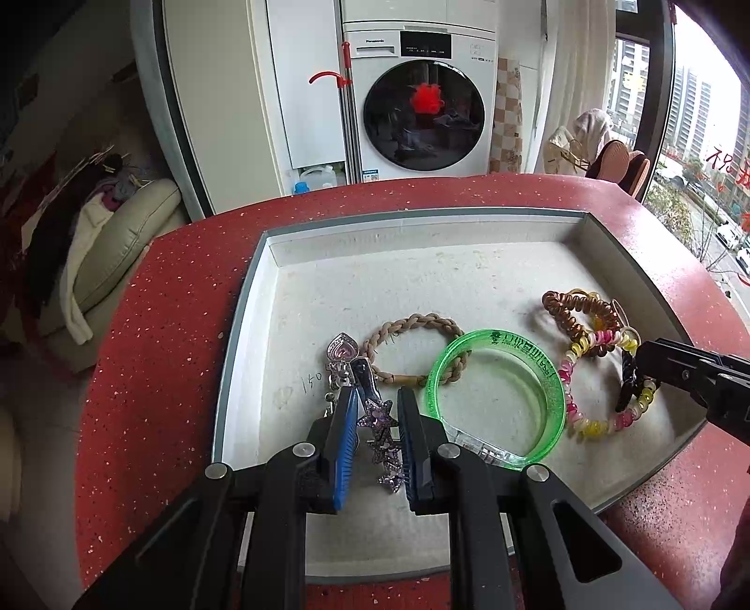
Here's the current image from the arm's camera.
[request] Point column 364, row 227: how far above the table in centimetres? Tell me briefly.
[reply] Relative to the table, the height of point column 364, row 227 is 3 centimetres.
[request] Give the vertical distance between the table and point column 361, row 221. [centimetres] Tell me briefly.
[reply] Point column 361, row 221 is 3 centimetres above the table.
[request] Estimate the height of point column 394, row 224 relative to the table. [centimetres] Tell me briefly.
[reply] Point column 394, row 224 is 3 centimetres above the table.
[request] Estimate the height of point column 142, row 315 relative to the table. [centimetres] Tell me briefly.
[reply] Point column 142, row 315 is 0 centimetres above the table.
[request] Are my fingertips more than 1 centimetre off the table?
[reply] yep
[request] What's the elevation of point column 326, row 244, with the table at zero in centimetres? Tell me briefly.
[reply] Relative to the table, the height of point column 326, row 244 is 2 centimetres.
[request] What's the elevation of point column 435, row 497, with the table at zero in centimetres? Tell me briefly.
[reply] Point column 435, row 497 is 7 centimetres above the table.
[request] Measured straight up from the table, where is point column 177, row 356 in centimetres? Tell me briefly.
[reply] Relative to the table, the height of point column 177, row 356 is 0 centimetres.
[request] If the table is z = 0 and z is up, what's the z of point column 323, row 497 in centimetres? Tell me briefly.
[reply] Point column 323, row 497 is 7 centimetres above the table.
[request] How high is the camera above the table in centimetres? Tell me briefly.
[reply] The camera is 14 centimetres above the table.
